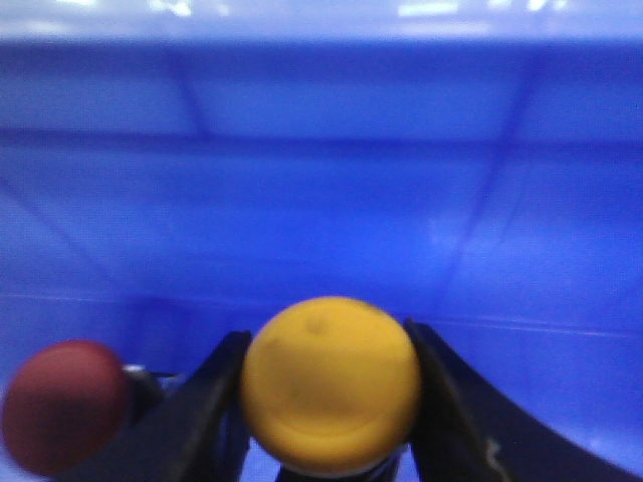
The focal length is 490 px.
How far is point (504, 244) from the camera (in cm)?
17.4
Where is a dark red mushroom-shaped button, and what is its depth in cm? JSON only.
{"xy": [65, 407], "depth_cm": 14.9}
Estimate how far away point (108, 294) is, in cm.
24.5
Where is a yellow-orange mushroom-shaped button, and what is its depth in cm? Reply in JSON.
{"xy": [332, 372], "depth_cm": 9.3}
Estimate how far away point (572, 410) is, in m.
0.21
